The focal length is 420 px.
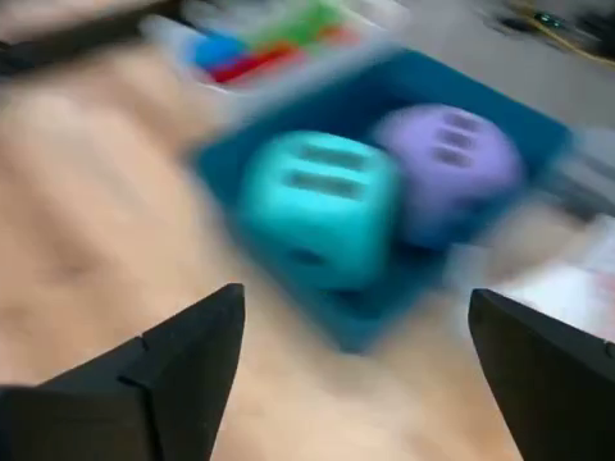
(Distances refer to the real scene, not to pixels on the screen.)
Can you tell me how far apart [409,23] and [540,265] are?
0.479 metres

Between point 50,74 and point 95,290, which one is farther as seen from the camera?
point 50,74

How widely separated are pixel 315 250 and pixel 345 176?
0.050 m

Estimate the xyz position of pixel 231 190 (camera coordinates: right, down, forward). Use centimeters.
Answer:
(-5.9, -3.1, 32.8)

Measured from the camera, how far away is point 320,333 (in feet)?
0.925

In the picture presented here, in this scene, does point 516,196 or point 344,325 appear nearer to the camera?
point 344,325

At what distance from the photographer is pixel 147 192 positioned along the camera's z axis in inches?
14.34

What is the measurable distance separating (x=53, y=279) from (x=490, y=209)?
31.9 cm

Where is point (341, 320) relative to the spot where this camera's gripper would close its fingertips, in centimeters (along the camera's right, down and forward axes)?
(0.5, 3.1, 11.9)

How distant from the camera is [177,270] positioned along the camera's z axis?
0.314 metres

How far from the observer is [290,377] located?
26.5cm

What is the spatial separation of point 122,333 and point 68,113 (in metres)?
0.270

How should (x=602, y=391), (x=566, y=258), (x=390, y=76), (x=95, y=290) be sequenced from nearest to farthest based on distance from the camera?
(x=602, y=391) < (x=95, y=290) < (x=566, y=258) < (x=390, y=76)

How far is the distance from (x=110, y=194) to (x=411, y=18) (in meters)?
0.540

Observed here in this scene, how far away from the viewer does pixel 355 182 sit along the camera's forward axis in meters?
0.257

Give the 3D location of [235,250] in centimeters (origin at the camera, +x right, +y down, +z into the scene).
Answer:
(-5.6, 1.6, 32.6)

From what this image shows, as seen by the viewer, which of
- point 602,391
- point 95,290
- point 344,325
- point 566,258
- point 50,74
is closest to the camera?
point 602,391

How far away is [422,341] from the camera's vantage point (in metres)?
0.282

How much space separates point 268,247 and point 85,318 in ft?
0.471

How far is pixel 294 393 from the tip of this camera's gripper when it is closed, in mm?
173

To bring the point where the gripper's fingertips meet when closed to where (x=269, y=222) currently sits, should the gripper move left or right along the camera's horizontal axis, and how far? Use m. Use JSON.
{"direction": "left", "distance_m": 0.037}

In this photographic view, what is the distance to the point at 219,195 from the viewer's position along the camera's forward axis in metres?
0.271

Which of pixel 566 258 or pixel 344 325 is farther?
pixel 566 258

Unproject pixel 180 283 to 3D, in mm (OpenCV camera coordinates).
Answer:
(-93, 39, 308)

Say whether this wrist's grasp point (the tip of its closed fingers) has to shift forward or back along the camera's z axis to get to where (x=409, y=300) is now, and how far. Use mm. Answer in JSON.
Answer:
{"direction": "forward", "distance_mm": 124}

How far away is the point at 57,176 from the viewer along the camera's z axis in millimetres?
375

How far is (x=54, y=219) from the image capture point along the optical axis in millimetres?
343
